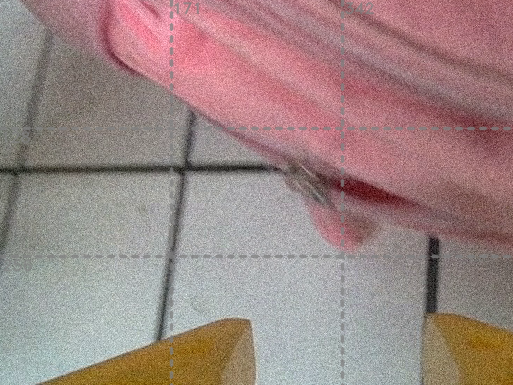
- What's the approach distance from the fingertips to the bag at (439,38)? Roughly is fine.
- 3 cm
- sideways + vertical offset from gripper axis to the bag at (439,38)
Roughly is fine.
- 2 cm right, 5 cm up
